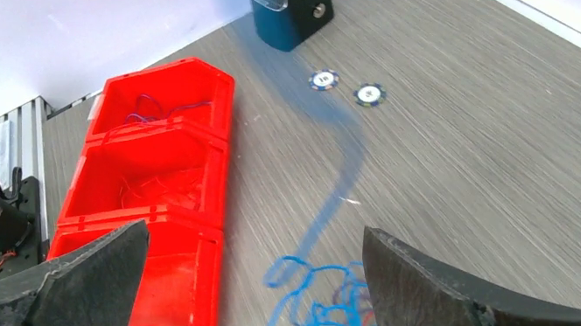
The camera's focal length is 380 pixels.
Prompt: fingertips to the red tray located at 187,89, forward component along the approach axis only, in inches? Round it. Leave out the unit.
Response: 15

